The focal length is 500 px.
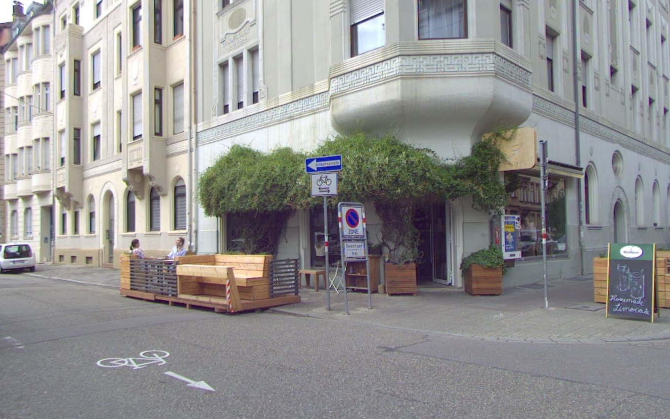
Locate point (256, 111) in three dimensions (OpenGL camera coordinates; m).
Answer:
(-2.49, 2.97, -15.63)

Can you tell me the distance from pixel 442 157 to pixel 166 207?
12.2 metres

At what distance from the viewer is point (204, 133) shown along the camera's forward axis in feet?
58.3

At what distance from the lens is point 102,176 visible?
24.1 m

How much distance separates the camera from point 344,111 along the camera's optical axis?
12195 mm

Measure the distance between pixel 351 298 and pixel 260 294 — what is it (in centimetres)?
204

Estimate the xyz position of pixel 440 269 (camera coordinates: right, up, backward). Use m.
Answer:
(3.03, -1.69, -15.03)

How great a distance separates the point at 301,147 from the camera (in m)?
14.2

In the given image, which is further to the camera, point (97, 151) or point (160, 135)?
point (97, 151)

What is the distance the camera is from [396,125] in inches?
464

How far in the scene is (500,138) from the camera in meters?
11.7

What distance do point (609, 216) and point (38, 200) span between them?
3189 centimetres

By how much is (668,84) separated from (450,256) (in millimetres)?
20800

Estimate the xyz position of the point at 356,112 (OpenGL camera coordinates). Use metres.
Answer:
(0.49, 2.20, -11.98)

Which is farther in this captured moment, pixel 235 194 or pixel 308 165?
pixel 235 194

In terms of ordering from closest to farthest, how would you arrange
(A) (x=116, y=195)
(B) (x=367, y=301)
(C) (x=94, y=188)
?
(B) (x=367, y=301)
(A) (x=116, y=195)
(C) (x=94, y=188)

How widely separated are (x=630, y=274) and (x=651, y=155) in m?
17.6

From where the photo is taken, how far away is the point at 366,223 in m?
10.3

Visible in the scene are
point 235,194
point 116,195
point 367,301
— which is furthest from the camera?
point 116,195

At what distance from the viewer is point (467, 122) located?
1170cm

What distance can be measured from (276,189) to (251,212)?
199 cm

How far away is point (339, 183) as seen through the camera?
33.0 feet

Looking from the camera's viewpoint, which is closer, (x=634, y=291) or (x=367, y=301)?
(x=634, y=291)
